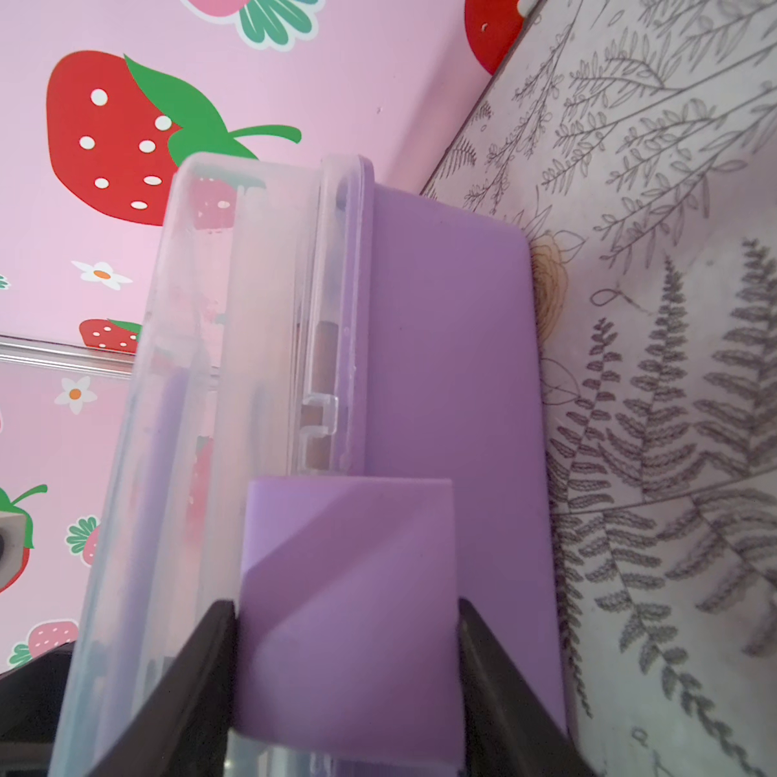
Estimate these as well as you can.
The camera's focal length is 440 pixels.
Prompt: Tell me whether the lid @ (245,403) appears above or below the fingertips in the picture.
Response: above

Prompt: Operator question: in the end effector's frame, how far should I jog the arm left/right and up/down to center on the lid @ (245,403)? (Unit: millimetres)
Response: 27 millimetres left, then 24 millimetres up

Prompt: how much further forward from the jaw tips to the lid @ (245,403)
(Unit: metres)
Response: 0.050 metres

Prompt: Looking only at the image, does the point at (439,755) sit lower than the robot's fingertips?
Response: yes

